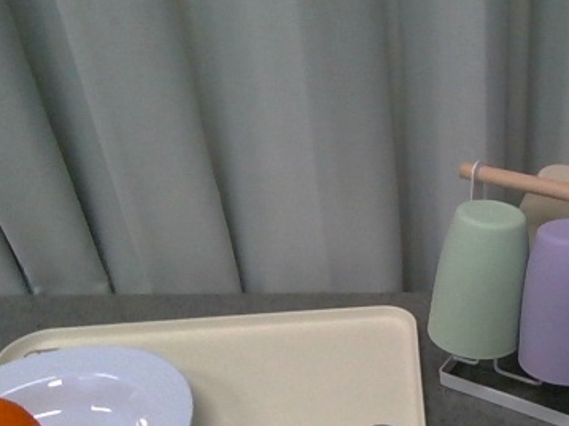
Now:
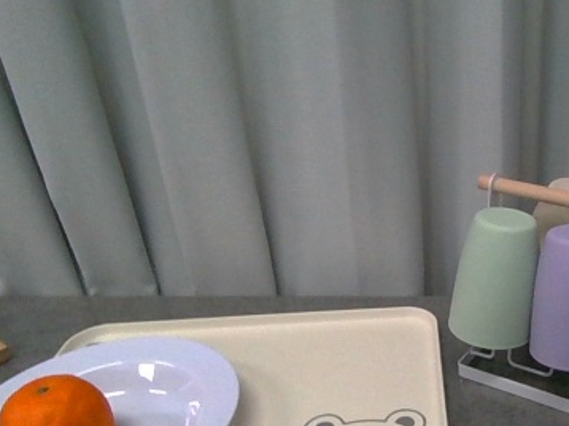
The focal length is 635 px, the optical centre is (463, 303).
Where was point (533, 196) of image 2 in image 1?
[521, 186]
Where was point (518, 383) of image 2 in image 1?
[506, 394]
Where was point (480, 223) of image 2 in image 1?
[462, 219]
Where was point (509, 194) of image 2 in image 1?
[494, 184]
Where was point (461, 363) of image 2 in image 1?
[443, 370]
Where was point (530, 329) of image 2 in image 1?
[518, 337]
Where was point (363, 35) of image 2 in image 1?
[327, 4]
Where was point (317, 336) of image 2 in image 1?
[284, 340]
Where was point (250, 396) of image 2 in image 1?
[207, 412]
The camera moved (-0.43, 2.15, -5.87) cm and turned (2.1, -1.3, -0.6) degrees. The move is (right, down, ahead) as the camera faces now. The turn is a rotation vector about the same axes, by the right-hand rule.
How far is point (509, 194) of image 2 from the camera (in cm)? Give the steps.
Same point in image 1: (494, 184)
Lens distortion: small
Corrected for the turn = (494, 184) rotated by (-2.1, 1.3, 0.6) degrees = (509, 208)
Disparity in y = 208 - 194 = 14 px
Pixels from centre = 208 - 303 = -95 px
Depth = (focal length * move down - pixels from centre * move ahead) / disparity = (635 * 2.15 - (-95) * (-5.87)) / 14 = (1365.25 - 557.65) / 14 = 807.6 / 14 = 57.7 cm
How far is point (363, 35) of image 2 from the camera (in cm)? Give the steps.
Same point in image 1: (327, 4)
Lens distortion: small
Corrected for the turn = (327, 4) rotated by (-2.1, 1.3, 0.6) degrees = (347, 32)
Disparity in x = 347 - 363 = -16 px
Pixels from centre = 347 - 463 = -116 px
Depth = (focal length * move right - pixels from centre * move ahead) / disparity = (635 * (-0.43) - (-116) * (-5.87)) / (-16) = (-273.05 - 680.92) / (-16) = -953.97 / (-16) = 59.6 cm
